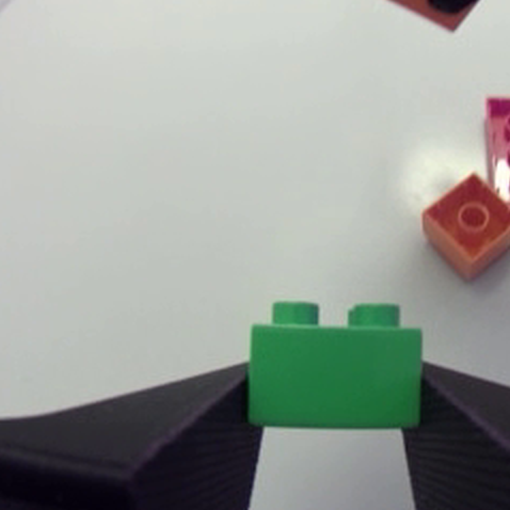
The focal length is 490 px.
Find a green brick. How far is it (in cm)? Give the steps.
Location: (336, 368)
Edges: (248, 363), (421, 368)
Apparent size = √((421 − 248)² + (368 − 363)²) = 173 px
Actual size ≈ 3.6 cm
Distance = focal length × actual size ÷ apparent size = 490 × 3.6 ÷ 173 = 10.2 cm
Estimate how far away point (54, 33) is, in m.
0.390
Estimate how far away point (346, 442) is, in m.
0.185
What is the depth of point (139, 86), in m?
0.312
